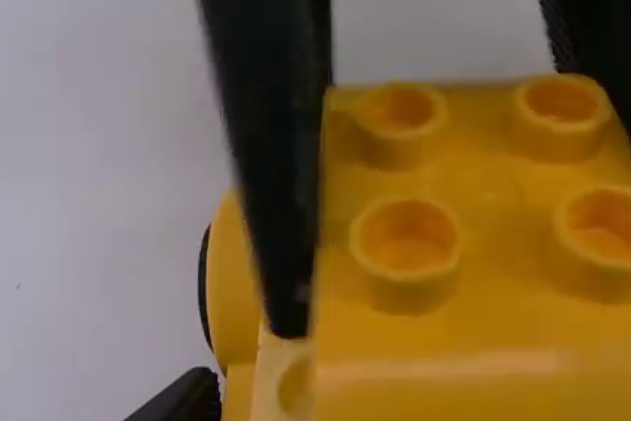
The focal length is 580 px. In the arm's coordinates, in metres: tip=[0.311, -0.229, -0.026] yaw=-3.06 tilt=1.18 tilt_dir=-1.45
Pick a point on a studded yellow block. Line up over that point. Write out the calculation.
Studded yellow block: at (506, 214)
Spot straight below the gripper: (402, 396)
Offset right in the image ≈ 0.015 m
Offset up in the image ≈ -0.003 m
Image right, in the arm's axes = (cos(yaw), sin(yaw)) = (cos(-3.06), sin(-3.06)) = (-0.997, -0.082)
Image up, in the arm's axes = (-sin(yaw), cos(yaw)) = (0.082, -0.997)
Move = offset right × image right + offset up × image up = 0.015 × (-0.997, -0.082) + (-0.003) × (0.082, -0.997) = (-0.015, 0.002) m
Target = tip + move = (0.311, -0.229) + (-0.015, 0.002) = (0.296, -0.227) m
Length of the move = √((-0.015)² + 0.002²) = 0.015 m
Lined up already (within 0.02 m)? 0.015 < 0.02, so yes
